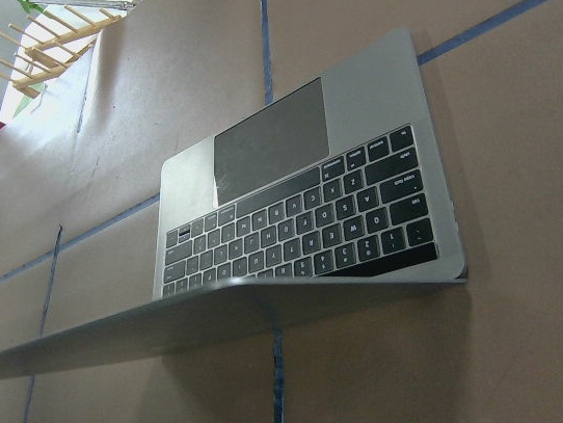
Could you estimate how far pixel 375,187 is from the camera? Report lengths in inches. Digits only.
13.8
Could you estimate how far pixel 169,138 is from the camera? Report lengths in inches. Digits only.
22.8
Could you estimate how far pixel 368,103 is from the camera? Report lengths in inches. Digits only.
15.1
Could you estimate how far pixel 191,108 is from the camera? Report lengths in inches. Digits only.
22.3
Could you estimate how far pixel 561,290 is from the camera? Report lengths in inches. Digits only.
10.3
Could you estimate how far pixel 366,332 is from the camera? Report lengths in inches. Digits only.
12.9
